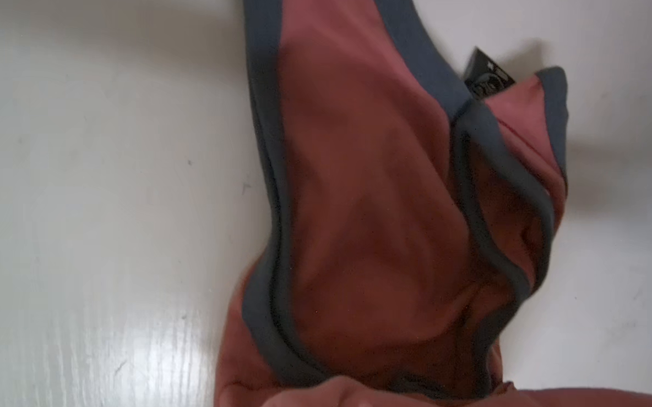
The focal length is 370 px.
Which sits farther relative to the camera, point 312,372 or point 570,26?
point 570,26

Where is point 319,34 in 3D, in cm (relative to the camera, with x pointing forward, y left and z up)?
(18.8, 0.3, 7.4)

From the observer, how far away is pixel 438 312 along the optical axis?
0.237 m

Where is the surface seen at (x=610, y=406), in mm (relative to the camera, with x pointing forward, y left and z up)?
(154, -128, -85)

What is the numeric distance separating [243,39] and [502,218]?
0.585 feet

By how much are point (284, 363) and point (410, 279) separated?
0.300 feet

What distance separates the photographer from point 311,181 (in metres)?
0.196

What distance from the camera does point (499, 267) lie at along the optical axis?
229 mm

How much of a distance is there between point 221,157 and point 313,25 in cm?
7.3

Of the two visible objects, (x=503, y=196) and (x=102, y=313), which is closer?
(x=102, y=313)

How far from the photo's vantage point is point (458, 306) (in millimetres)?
239

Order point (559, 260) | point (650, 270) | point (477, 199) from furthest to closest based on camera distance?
point (650, 270) → point (559, 260) → point (477, 199)

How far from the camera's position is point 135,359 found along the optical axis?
18.6 cm

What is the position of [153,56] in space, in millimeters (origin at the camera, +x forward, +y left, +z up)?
(170, 75, 58)

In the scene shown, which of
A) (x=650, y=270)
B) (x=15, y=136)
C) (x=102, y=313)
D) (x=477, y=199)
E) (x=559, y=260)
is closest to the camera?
(x=15, y=136)

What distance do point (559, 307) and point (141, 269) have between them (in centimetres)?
31.8

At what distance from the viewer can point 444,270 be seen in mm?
236

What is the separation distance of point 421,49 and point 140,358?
0.696 ft

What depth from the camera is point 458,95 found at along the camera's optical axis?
0.709 ft

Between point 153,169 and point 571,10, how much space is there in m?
0.264

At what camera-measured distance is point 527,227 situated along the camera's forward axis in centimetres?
23.3

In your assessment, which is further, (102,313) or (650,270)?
(650,270)

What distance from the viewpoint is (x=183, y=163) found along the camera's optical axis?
18.0cm
